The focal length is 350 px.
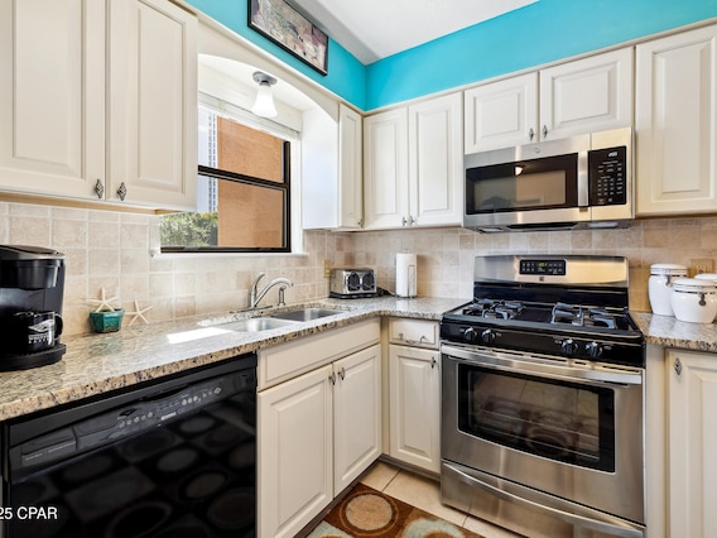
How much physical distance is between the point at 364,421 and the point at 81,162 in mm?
1678

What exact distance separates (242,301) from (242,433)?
3.02ft

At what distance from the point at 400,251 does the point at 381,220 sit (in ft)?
1.09

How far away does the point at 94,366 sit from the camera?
1.03m

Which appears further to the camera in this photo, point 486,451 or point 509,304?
point 509,304

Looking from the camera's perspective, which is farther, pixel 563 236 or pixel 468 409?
pixel 563 236

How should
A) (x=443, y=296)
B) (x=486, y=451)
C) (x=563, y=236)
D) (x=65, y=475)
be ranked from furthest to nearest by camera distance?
(x=443, y=296), (x=563, y=236), (x=486, y=451), (x=65, y=475)

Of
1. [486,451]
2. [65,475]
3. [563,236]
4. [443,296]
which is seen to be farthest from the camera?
[443,296]

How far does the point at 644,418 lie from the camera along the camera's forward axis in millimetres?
1355

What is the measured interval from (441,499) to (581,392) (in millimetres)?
920

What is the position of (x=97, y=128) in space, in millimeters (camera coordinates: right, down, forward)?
(-879, -476, 1230)

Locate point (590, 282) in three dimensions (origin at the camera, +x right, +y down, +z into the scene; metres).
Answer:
(1.31, 0.08, 1.96)

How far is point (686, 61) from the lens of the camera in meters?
1.56

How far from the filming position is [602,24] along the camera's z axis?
71.3 inches

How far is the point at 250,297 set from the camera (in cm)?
209

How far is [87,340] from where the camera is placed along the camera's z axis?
1354 millimetres

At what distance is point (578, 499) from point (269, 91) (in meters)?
2.51

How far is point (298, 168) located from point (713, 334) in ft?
7.87

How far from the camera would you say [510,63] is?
2071mm

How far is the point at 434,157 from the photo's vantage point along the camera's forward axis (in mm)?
2237

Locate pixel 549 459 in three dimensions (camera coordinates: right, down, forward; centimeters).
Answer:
(84, 83, 153)

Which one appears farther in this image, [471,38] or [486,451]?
[471,38]

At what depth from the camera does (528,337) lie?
1558 mm
